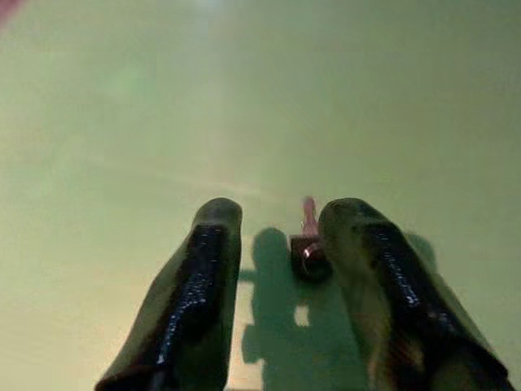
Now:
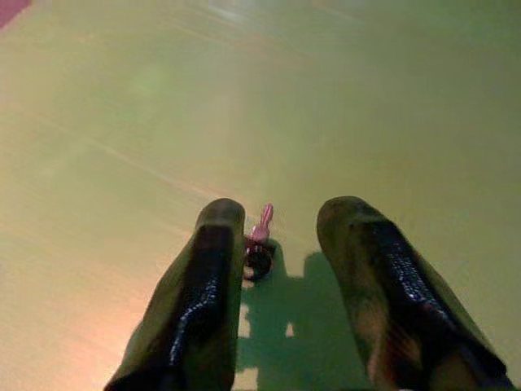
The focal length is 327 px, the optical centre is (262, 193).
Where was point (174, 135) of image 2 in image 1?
[96, 136]
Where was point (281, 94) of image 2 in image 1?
[213, 67]
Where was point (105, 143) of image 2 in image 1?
[18, 161]
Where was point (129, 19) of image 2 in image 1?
[35, 25]
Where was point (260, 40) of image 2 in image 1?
[184, 15]
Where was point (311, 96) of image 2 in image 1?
[248, 61]
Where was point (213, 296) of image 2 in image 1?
on the gripper
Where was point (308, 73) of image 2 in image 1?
[241, 38]
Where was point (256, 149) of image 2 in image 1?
[191, 131]
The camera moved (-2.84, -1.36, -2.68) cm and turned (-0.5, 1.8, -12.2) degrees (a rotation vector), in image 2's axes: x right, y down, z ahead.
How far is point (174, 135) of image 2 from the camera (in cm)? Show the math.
Same point in image 1: (96, 136)
Lens distortion: small
Corrected for the turn = (96, 136) rotated by (0.5, -1.8, 12.2) degrees = (99, 97)
Disparity in x = 99 − 174 = -75 px
Pixels from centre = 99 − 262 = -163 px
Depth = (focal length × move right − pixels from centre × move ahead) / disparity = (327 × (-2.84) − (-163) × (-2.68)) / (-75) = (-928.68 − 436.84) / (-75) = -1365.52 / (-75) = 18.2 cm
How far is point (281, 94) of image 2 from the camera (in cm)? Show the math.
Same point in image 1: (213, 67)
Lens distortion: small
Corrected for the turn = (213, 67) rotated by (0.5, -1.8, 12.2) degrees = (231, 55)
Disparity in x = 231 − 281 = -50 px
Pixels from centre = 231 − 262 = -31 px
Depth = (focal length × move right − pixels from centre × move ahead) / disparity = (327 × (-2.84) − (-31) × (-2.68)) / (-50) = (-928.68 − 83.08) / (-50) = -1011.76 / (-50) = 20.2 cm
